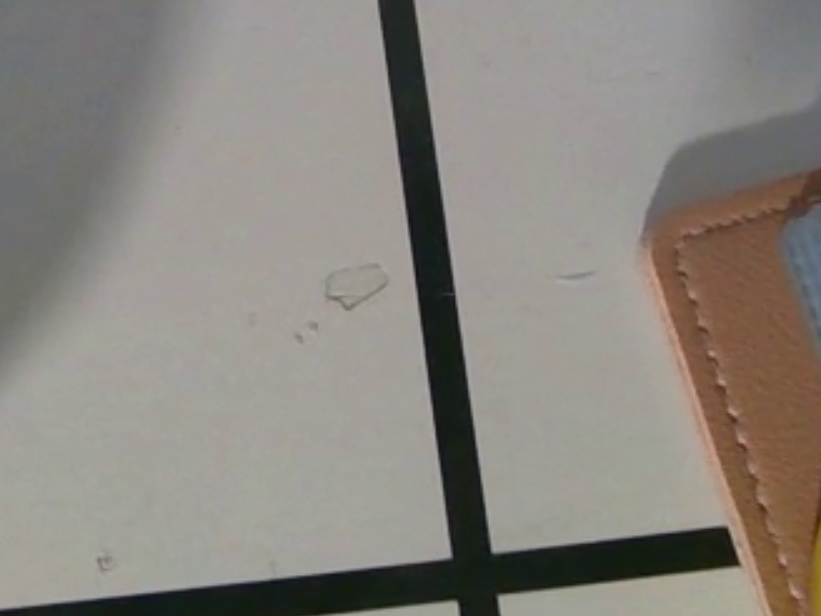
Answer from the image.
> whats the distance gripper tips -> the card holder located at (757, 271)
2.0 inches
